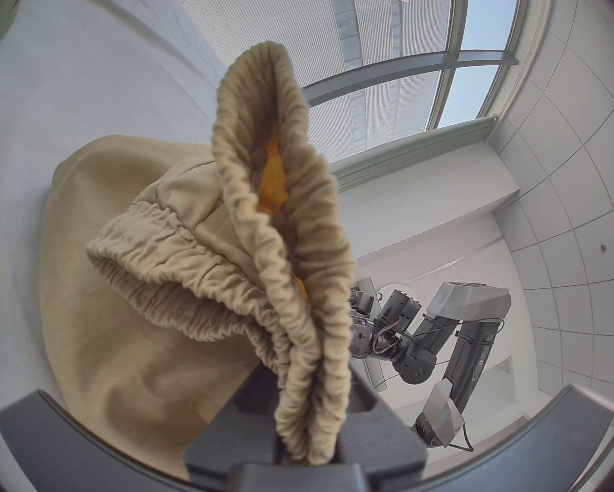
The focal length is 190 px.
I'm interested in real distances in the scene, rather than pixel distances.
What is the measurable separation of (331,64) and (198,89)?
1.11 metres

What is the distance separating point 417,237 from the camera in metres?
1.96

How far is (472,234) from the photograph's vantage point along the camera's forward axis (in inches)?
89.78

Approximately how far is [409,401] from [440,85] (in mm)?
3562

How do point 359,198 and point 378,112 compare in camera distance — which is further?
point 359,198

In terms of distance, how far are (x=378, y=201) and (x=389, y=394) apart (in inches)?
96.02

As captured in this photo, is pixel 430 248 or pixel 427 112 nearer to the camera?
pixel 427 112

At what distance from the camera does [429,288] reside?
91.56 inches

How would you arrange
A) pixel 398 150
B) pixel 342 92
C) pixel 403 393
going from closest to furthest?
pixel 342 92 → pixel 398 150 → pixel 403 393

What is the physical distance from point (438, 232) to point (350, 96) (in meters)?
1.88

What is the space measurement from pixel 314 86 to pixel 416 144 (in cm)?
116.7

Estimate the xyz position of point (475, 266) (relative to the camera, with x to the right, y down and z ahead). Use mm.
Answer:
(2389, 306, 2211)

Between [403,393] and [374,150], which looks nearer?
[374,150]

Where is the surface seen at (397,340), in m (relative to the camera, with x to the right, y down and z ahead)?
(0.158, 0.164, 0.298)

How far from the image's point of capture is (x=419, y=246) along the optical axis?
2425 mm

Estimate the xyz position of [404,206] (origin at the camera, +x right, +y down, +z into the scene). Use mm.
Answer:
(1035, -408, 1897)

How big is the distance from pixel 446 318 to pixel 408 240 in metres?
1.86

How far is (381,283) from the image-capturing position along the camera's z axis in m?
2.47

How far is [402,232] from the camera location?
6.152 ft

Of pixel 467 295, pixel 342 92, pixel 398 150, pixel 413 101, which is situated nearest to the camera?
pixel 467 295

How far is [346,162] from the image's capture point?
1.68 metres

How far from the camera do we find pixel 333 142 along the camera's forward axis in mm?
1550

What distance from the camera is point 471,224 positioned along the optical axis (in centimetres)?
230.2
